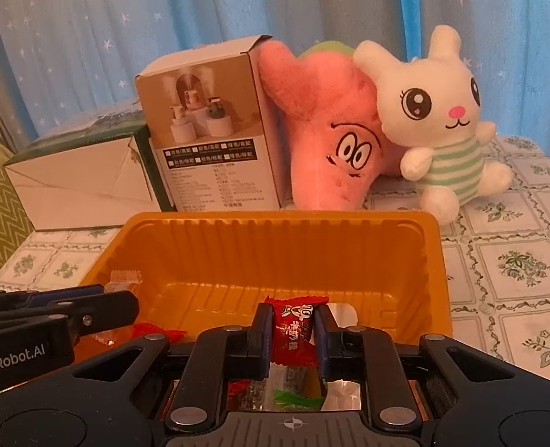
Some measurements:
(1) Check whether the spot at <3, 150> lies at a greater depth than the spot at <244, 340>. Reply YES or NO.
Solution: YES
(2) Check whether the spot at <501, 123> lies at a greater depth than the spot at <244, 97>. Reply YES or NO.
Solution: YES
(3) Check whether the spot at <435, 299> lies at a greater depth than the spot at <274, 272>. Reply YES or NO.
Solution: NO
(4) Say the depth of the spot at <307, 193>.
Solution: 0.344 m
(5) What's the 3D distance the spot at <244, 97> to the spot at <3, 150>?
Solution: 1.238 m
